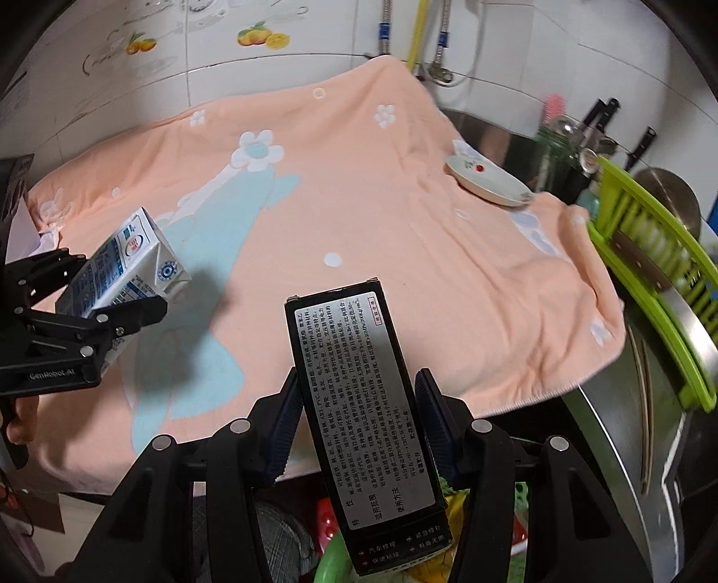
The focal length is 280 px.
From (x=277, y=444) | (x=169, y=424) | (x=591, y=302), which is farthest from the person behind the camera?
(x=591, y=302)

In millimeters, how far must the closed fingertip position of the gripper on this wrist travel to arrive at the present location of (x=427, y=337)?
116

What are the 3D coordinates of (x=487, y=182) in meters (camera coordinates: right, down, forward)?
(0.262, -0.246, 0.472)

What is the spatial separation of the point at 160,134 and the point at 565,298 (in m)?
0.682

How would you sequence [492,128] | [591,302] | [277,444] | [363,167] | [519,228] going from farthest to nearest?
[492,128] > [363,167] > [519,228] > [591,302] > [277,444]

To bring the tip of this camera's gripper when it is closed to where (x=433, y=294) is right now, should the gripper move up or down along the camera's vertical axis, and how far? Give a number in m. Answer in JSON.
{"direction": "up", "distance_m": 0.046}

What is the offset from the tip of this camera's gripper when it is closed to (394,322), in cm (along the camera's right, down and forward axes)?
(3.1, -2.1, 10.9)

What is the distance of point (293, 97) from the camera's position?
15.67 inches

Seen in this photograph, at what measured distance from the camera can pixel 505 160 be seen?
0.514 metres

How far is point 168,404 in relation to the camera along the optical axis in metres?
0.175

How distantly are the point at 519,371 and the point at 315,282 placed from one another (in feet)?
0.758

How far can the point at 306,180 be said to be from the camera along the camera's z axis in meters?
0.396

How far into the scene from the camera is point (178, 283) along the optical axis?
0.158 metres

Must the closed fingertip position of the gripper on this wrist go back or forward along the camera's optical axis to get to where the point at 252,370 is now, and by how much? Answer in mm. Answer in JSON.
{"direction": "forward", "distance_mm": 73}

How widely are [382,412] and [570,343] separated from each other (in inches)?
10.06

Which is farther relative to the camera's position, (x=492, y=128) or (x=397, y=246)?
(x=492, y=128)

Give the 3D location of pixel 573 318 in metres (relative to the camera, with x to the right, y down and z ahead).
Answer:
(0.251, 0.016, 0.248)

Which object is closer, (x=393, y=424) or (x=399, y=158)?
(x=393, y=424)

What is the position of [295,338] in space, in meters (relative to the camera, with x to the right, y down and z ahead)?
(-0.024, 0.013, 0.104)

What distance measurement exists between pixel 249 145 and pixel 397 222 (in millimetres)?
330

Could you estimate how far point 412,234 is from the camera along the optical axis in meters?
0.318

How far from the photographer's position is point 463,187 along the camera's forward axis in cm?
43.2

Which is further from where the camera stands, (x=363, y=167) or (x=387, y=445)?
(x=363, y=167)

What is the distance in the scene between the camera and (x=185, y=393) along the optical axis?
0.601ft

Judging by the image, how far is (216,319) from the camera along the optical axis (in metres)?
0.228

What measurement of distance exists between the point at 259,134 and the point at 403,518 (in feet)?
1.840

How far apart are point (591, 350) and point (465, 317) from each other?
168mm
